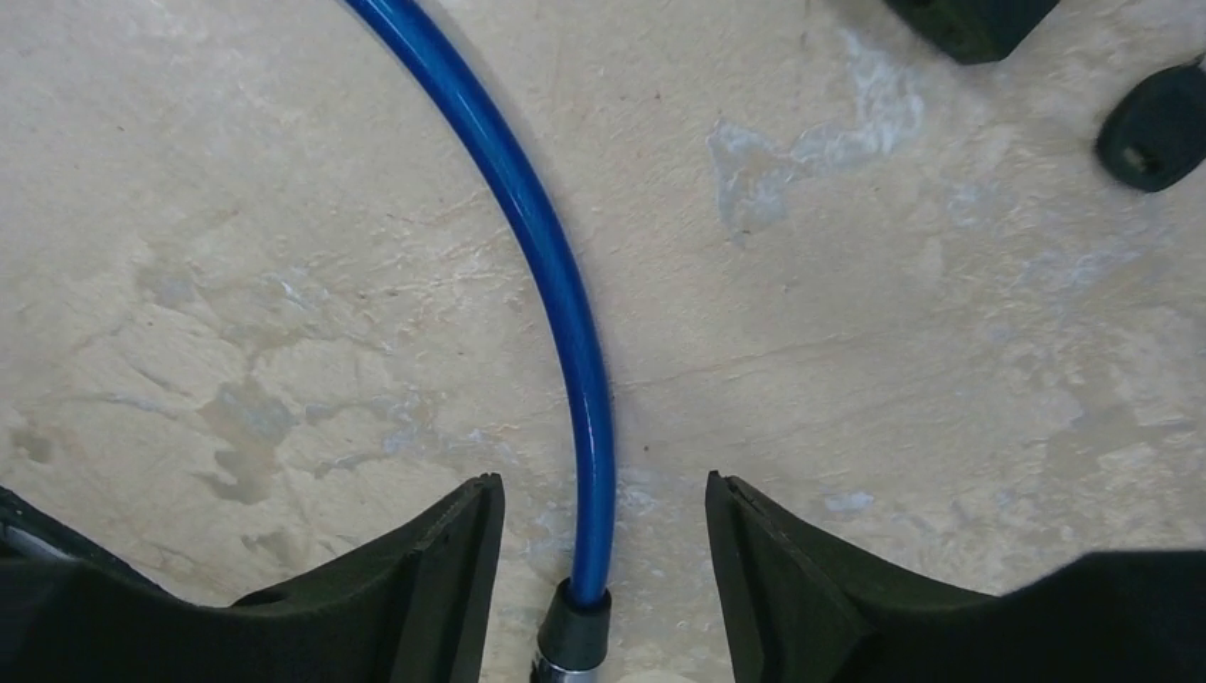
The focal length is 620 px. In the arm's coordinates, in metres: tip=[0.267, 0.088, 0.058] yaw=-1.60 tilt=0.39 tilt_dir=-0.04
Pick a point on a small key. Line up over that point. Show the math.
Small key: pixel (1154, 131)
Going straight down, the gripper lands at: (603, 423)
Gap right in the image ≈ 0.139 m
Gap up in the image ≈ 0.083 m
Image right, in the arm's axes = (cos(yaw), sin(yaw)) = (cos(-1.60), sin(-1.60)) = (-0.029, -1.000)
Image up, in the arm's axes = (-sin(yaw), cos(yaw)) = (1.000, -0.029)
Move = gap right × image right + gap up × image up = 0.139 × (-0.029, -1.000) + 0.083 × (1.000, -0.029) = (0.079, -0.141) m
Target = tip + move = (0.267, 0.088) + (0.079, -0.141) = (0.346, -0.053) m
Length of the move = √(0.079² + (-0.141)²) = 0.162 m
Already lined up (within 0.02 m)? 0.162 ≥ 0.02, so no
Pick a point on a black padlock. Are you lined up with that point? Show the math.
Black padlock: pixel (973, 29)
Going straight down, the gripper lands at: (603, 423)
Gap right in the image ≈ 0.079 m
Gap up in the image ≈ 0.103 m
Image right, in the arm's axes = (cos(yaw), sin(yaw)) = (cos(-1.60), sin(-1.60)) = (-0.029, -1.000)
Image up, in the arm's axes = (-sin(yaw), cos(yaw)) = (1.000, -0.029)
Move = gap right × image right + gap up × image up = 0.079 × (-0.029, -1.000) + 0.103 × (1.000, -0.029) = (0.101, -0.082) m
Target = tip + move = (0.267, 0.088) + (0.101, -0.082) = (0.368, 0.006) m
Length of the move = √(0.101² + (-0.082)²) = 0.130 m
Lined up (within 0.02 m)? 0.130 ≥ 0.02, so no
